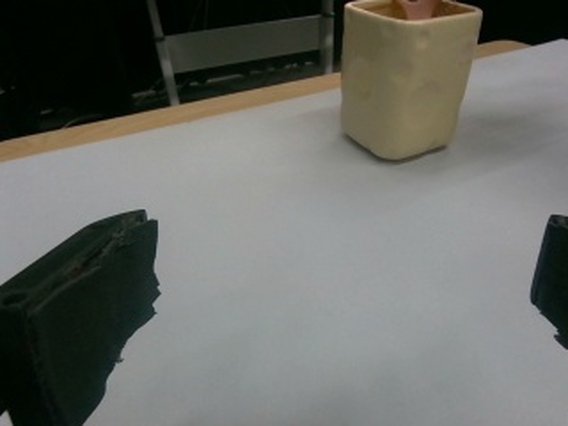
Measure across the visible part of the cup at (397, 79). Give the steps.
Actual size ≈ 9.6 cm
Edge pixels: (343, 78), (465, 81)
Size in pixels = √((465 − 343)² + (81 − 78)²) = 122 px
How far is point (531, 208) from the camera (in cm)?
27.5
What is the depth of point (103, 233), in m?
0.07
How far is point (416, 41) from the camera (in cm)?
26.0
